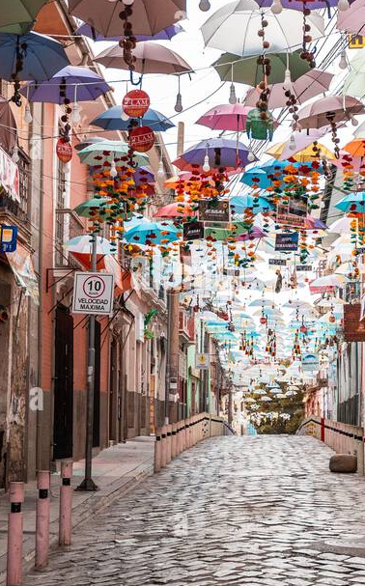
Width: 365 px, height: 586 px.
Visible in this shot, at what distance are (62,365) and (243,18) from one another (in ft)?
47.5

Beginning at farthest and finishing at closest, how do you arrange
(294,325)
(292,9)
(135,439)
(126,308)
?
1. (294,325)
2. (135,439)
3. (126,308)
4. (292,9)

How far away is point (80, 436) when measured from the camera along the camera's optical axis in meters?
25.8

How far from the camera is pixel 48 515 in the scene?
1066 centimetres

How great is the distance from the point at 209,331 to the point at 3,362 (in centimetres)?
4735

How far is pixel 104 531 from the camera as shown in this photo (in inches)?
528

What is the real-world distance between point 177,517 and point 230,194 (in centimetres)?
598

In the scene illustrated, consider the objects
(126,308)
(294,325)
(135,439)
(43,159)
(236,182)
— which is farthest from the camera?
(294,325)

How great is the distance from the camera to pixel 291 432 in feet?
246

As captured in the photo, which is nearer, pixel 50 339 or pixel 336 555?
pixel 336 555

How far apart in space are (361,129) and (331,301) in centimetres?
2577

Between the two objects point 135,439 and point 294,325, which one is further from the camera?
point 294,325

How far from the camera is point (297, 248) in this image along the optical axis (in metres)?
19.9

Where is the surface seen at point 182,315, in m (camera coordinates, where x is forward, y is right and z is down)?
(55.93, -0.02, 1.16)

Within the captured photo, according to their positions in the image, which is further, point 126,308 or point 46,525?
point 126,308

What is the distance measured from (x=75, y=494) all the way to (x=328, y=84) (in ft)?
25.5

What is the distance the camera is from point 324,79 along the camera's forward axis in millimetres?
13460

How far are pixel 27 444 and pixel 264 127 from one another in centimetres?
902

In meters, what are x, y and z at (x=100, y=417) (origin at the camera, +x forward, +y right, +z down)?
(30.38, -2.31, 3.52)

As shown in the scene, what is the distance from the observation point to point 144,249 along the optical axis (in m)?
25.0

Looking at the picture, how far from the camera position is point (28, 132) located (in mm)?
20441

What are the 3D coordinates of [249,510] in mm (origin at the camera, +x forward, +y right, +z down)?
(15466, 968, 3134)

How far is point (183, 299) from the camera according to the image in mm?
43913
